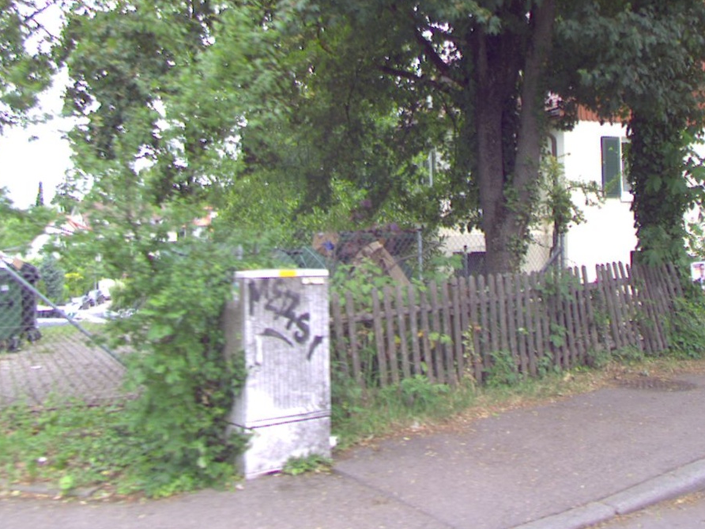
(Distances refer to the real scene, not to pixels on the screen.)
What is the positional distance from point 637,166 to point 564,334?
2.79 m

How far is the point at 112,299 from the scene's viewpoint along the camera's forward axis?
455 centimetres

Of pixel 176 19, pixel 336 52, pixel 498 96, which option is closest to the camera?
pixel 176 19

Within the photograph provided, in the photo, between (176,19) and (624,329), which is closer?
(176,19)

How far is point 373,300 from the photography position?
21.2 ft

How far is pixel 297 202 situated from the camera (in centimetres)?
1016

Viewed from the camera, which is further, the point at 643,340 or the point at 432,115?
the point at 432,115

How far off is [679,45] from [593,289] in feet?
7.31

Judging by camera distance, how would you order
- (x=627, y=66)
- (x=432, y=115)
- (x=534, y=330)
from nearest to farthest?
1. (x=627, y=66)
2. (x=534, y=330)
3. (x=432, y=115)

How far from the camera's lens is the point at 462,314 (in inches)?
252

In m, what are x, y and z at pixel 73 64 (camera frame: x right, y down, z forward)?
(-2.88, -1.98, 7.85)

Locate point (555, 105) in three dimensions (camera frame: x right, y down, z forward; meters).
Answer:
(1.99, -1.51, 7.76)

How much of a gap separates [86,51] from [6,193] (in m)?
3.09

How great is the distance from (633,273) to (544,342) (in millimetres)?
1374

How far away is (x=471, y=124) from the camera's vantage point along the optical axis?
832cm

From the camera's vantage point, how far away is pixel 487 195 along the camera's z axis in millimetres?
8019

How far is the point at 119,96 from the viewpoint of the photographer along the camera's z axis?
24.6 ft

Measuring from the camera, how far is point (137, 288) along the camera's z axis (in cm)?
459

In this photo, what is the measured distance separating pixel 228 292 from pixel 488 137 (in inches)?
164

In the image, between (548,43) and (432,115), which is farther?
(432,115)

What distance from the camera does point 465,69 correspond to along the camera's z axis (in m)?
7.97

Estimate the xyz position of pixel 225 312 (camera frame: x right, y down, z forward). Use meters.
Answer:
(-0.76, 0.28, 4.70)

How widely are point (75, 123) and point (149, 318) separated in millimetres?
1131
